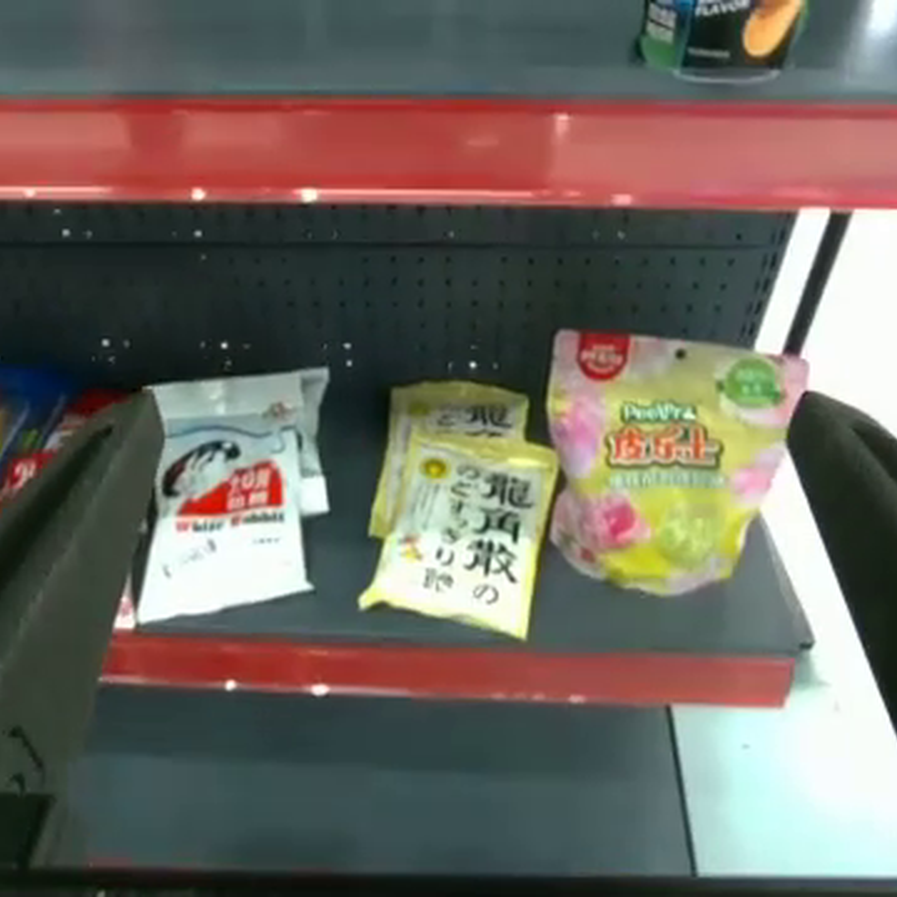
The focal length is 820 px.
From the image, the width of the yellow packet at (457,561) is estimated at 119 millimetres.
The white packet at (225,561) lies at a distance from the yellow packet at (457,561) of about 186 millimetres.
